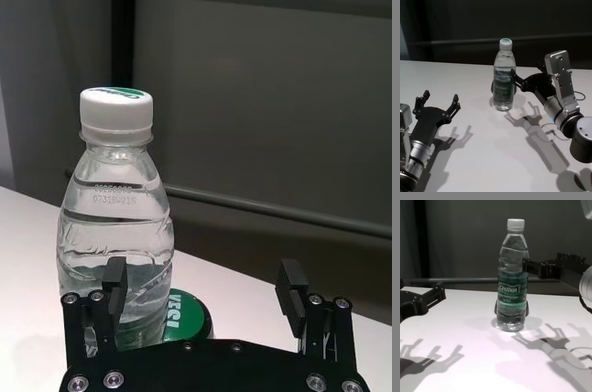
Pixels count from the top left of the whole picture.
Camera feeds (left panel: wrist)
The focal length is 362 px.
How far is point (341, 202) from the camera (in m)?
0.821
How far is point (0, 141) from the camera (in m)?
0.568
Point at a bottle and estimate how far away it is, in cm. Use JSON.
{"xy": [114, 228], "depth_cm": 16.6}
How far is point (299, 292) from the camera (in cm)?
15.6
